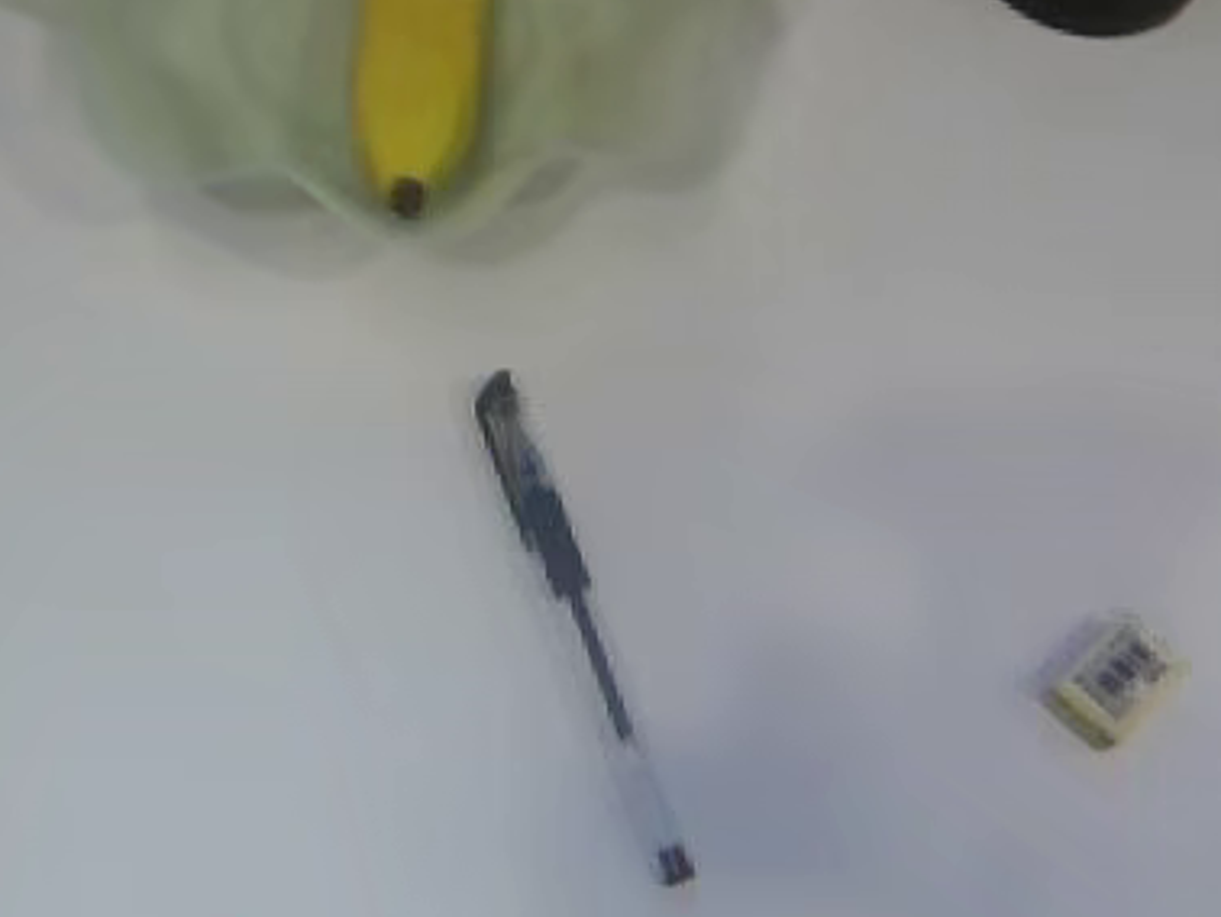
- the small eraser width estimate: 2.3 centimeters
